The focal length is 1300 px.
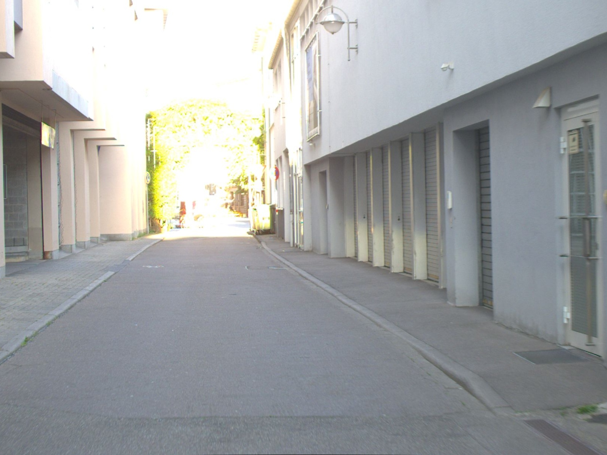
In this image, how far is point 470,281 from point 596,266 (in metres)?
6.01

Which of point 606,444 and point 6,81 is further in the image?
point 6,81

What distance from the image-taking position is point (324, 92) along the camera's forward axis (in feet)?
115

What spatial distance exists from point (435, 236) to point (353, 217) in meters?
10.9

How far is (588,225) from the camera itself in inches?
469

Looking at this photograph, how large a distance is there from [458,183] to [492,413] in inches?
432

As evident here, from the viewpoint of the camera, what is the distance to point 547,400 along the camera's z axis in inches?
386

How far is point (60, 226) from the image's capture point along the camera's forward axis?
3313cm

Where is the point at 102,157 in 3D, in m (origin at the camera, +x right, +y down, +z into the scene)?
(-7.39, -2.56, 47.74)

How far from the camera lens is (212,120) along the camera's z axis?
68.1 metres

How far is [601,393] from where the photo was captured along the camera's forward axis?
10.0 meters

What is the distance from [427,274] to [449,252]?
2.68 meters

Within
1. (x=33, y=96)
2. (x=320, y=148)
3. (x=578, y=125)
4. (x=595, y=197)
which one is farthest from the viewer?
(x=320, y=148)

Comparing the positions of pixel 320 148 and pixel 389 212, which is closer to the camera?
pixel 389 212

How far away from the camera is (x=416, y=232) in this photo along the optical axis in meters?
25.7

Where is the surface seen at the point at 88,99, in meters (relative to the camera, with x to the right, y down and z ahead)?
(-4.98, -2.94, 30.11)

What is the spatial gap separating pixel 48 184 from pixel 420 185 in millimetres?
11554

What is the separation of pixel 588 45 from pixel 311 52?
28.8m

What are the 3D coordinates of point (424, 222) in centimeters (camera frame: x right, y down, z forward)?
(215, -8, 2302)

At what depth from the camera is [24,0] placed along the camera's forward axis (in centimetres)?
1975

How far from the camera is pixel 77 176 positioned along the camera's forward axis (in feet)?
125

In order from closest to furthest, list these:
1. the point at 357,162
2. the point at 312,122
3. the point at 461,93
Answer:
the point at 461,93 → the point at 357,162 → the point at 312,122

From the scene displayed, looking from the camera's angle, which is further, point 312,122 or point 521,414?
point 312,122
